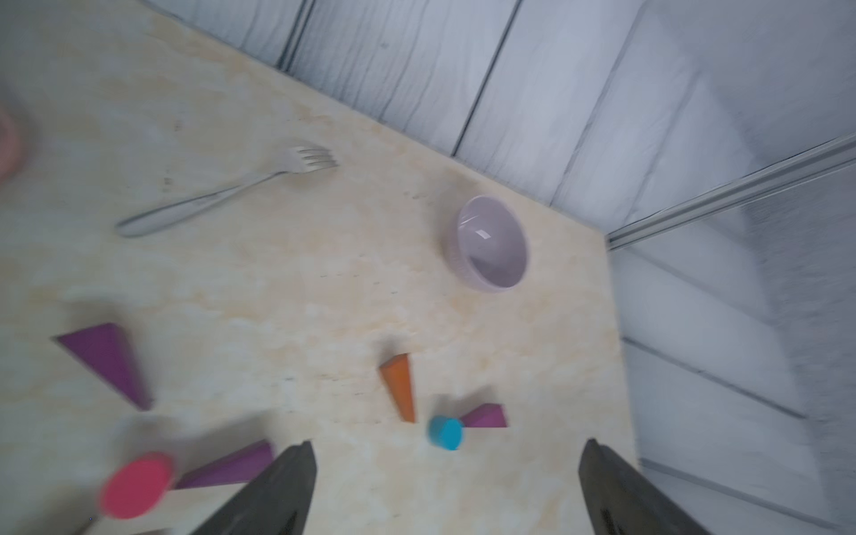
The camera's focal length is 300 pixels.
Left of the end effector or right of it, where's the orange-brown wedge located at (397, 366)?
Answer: Left.
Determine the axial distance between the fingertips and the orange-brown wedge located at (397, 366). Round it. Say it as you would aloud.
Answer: Seventeen centimetres.
